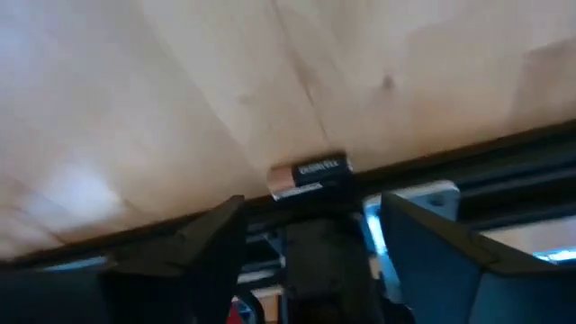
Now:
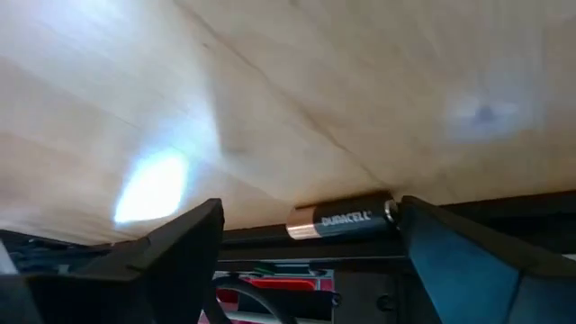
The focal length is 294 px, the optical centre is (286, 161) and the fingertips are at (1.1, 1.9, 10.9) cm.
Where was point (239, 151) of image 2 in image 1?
[248, 102]
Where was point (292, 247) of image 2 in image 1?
[261, 213]
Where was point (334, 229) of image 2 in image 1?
[307, 186]
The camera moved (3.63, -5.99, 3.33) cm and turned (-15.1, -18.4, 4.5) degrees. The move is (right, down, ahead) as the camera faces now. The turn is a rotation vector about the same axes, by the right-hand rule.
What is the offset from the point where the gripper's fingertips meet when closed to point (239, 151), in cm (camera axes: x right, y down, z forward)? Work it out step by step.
Same point in image 1: (248, 102)
Lens distortion: small
Corrected for the turn = (248, 102) rotated by (15.1, 18.4, -4.5) degrees = (336, 13)
Parallax in y = 13 - 151 = -138 px
Pixels from centre = 13 - 161 = -148 px
Depth = (focal length * move down - pixels from centre * move ahead) / parallax = (294 * (-5.99) - (-148) * 3.33) / (-138) = (-1761.06 - (-492.84)) / (-138) = -1268.22 / (-138) = 9.2 cm
Right of the camera = (x - centre x) * depth / focal length = (239 - 286) * 9.2 / 294 = -1.5 cm
Down from the camera = (y - centre y) * depth / focal length = (151 - 161) * 9.2 / 294 = -0.3 cm
Offset = (right, down, depth) - fingertips = (-1.5, -0.3, 9.2) - (1.1, 1.9, 10.9) = (-2.6, -2.2, -1.7) cm
If I closed now, would that point be between the fingertips? no
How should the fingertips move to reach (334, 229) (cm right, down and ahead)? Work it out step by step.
Same point in image 1: (307, 186)
Lens distortion: small
Corrected for the turn = (307, 186) rotated by (15.1, 18.4, -4.5) degrees = (408, 100)
Parallax in y = 100 - 229 = -129 px
Pixels from centre = 100 - 161 = -61 px
Depth = (focal length * move down - pixels from centre * move ahead) / parallax = (294 * (-5.99) - (-61) * 3.33) / (-129) = (-1761.06 - (-203.13)) / (-129) = -1557.93 / (-129) = 12.1 cm
Right of the camera = (x - centre x) * depth / focal length = (334 - 286) * 12.1 / 294 = 2.0 cm
Down from the camera = (y - centre y) * depth / focal length = (229 - 161) * 12.1 / 294 = 2.8 cm
Offset = (right, down, depth) - fingertips = (2.0, 2.8, 12.1) - (1.1, 1.9, 10.9) = (0.9, 0.9, 1.2) cm
If I closed now, would that point be between the fingertips? maybe
